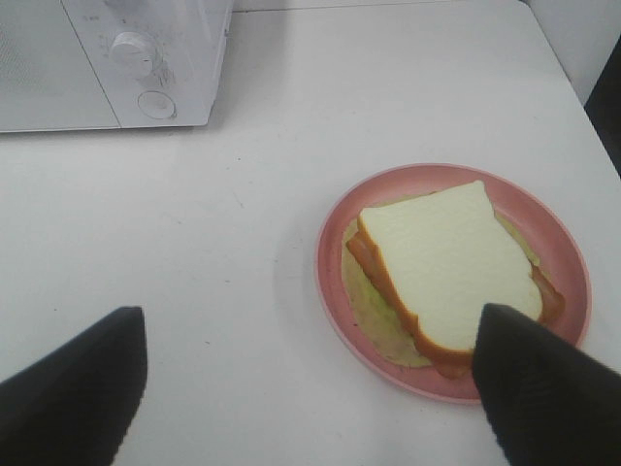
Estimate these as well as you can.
Operator: camera to the spot at x=371, y=249 distance pls
(A) 233 millimetres
(B) 374 millimetres
(C) 600 millimetres
(D) 961 millimetres
Robot: B
Operator: Judging by depth only, is the spot at x=395, y=215 nearer to the viewer than the spot at x=35, y=384?
(A) Yes
(B) No
Robot: B
Operator: What is the depth value of the spot at x=41, y=213?
(A) 470 millimetres
(B) 2032 millimetres
(C) 226 millimetres
(D) 978 millimetres
Robot: A
Operator: Could you estimate how far the sandwich at x=442, y=257 is from the camera?
(A) 819 millimetres
(B) 540 millimetres
(C) 357 millimetres
Robot: C
Operator: Along the viewing direction, how far away is the spot at x=405, y=343?
(A) 352 millimetres
(B) 510 millimetres
Robot: A
Operator: Give the depth of the spot at x=542, y=293 relative to the camera.
(A) 761 millimetres
(B) 348 millimetres
Robot: B
Operator: what depth is the spot at x=35, y=299 at
(A) 211 millimetres
(B) 414 millimetres
Robot: B
Operator: need distance the sandwich at x=442, y=257 to the spot at x=371, y=249
(A) 54 millimetres
(B) 96 millimetres
Robot: A
